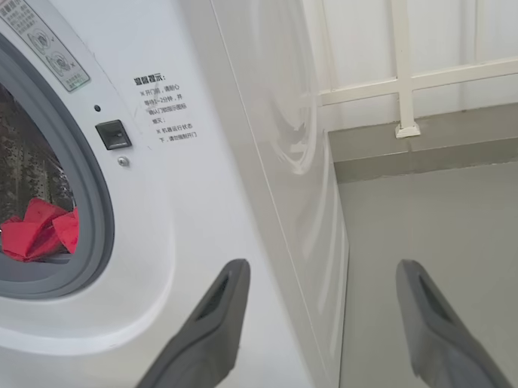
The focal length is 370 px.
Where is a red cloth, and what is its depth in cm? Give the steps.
Location: (31, 242)
Opposite edges: (3, 224), (57, 235)
Size in pixels = √((57 - 3)² + (235 - 224)²) = 55 px
Actual size ≈ 7.2 cm
Depth = focal length × actual size / size in pixels = 370 × 7.2 / 55 = 48.4 cm
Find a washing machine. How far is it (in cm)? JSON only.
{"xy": [78, 74], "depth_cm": 26.5}
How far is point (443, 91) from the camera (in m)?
1.196
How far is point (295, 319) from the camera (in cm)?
38.6
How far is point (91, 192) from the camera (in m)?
0.325
